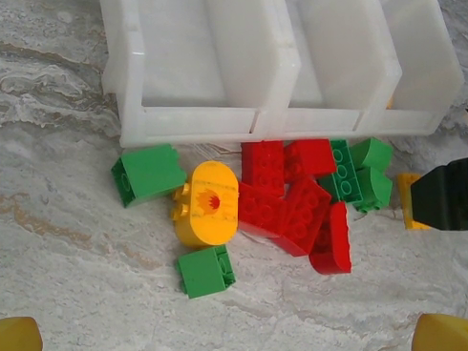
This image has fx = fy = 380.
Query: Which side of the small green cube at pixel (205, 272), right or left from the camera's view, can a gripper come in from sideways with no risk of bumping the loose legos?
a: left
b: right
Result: a: left
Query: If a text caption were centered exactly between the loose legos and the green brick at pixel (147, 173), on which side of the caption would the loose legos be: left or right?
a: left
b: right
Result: b: right
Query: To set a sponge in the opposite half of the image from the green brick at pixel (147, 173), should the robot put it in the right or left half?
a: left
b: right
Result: b: right
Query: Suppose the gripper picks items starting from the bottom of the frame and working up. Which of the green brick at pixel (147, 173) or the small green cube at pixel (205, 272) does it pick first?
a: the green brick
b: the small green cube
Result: b: the small green cube
